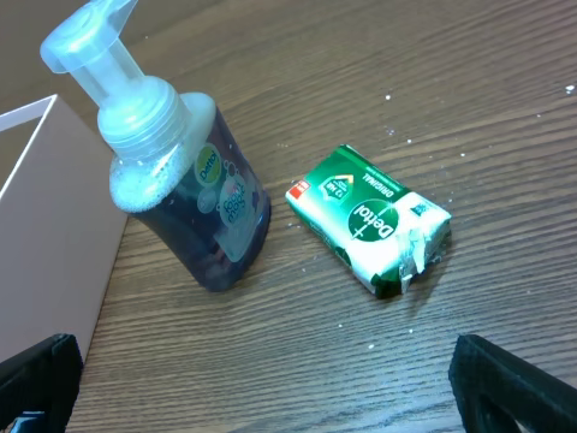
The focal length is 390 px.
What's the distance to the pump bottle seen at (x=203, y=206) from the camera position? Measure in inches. 8.1 in
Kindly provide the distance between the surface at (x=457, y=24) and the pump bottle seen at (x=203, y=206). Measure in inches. 10.9 in
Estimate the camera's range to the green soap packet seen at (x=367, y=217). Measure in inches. 8.6 in
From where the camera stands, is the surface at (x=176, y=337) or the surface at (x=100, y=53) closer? the surface at (x=100, y=53)
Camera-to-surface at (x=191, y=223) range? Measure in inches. 8.1 in
